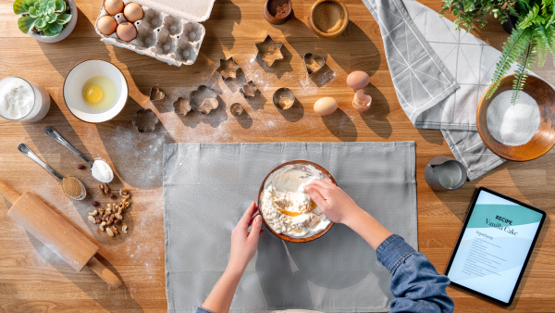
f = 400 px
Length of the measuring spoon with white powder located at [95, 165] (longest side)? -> about 19.9 cm
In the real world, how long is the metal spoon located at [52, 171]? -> about 20.0 cm
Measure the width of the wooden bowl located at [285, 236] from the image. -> about 18.3 cm
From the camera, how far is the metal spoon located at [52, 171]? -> about 94.8 cm
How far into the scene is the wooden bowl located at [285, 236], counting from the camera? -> about 89.1 cm
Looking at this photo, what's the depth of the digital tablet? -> about 97.9 cm
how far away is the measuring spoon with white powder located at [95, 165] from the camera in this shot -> about 94.9 cm
